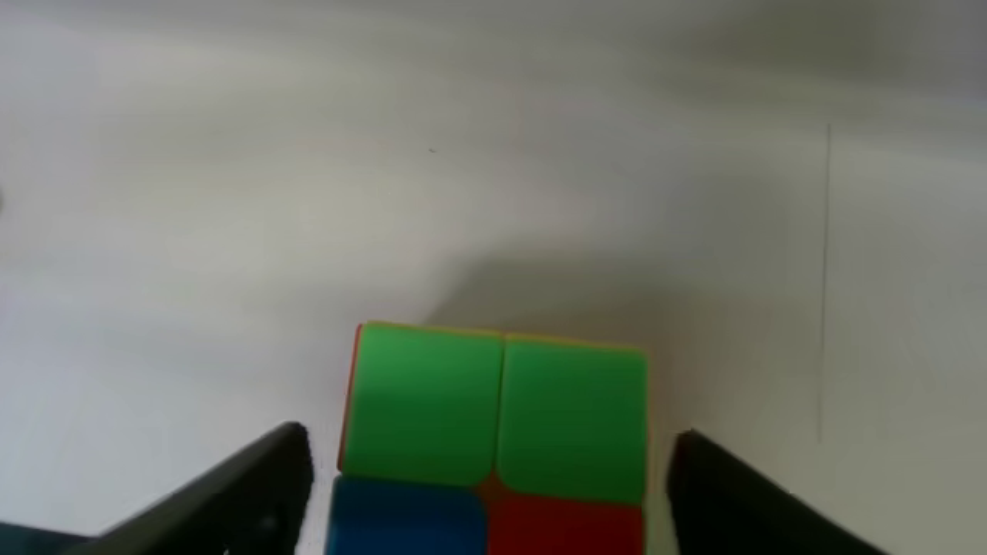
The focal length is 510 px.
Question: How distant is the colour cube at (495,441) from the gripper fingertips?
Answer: 8 mm

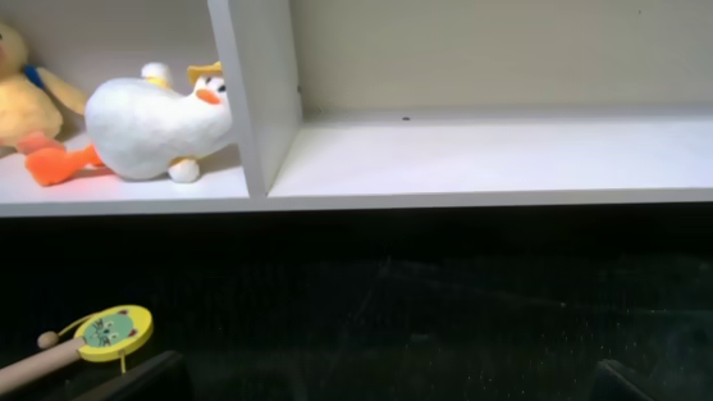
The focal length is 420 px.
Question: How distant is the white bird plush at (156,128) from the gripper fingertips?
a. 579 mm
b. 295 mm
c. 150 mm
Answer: b.

